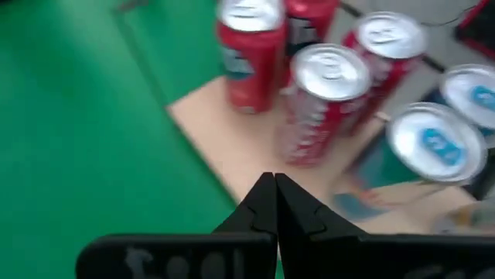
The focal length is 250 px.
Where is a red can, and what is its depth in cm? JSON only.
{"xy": [325, 101], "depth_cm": 17.3}
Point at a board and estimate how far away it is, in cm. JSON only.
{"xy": [224, 132], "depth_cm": 29.3}
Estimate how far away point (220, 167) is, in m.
0.277
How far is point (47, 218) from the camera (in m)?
0.293
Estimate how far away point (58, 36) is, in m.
0.432
